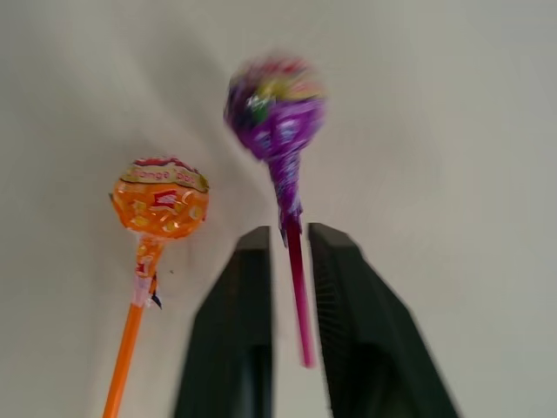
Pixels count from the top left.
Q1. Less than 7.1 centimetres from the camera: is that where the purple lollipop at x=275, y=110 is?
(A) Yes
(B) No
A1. (B) No

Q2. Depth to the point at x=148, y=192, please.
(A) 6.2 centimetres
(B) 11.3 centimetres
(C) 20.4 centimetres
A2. (B) 11.3 centimetres

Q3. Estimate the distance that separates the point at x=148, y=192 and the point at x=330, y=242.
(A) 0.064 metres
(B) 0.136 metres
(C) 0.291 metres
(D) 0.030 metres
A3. (A) 0.064 metres

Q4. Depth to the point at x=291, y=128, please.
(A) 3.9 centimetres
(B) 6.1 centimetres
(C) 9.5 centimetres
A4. (C) 9.5 centimetres

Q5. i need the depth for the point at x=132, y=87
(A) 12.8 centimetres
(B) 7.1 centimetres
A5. (A) 12.8 centimetres

